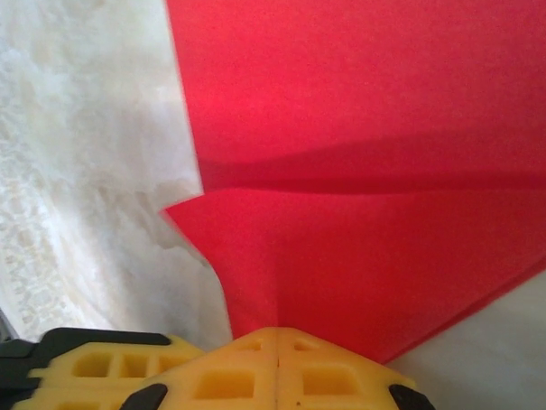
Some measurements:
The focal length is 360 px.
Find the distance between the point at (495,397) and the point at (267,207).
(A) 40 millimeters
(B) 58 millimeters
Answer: B
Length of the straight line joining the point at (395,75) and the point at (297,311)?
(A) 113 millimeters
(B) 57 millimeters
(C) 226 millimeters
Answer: B
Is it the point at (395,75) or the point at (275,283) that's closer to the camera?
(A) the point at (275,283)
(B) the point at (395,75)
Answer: B
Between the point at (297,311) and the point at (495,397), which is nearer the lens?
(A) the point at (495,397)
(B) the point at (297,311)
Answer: A
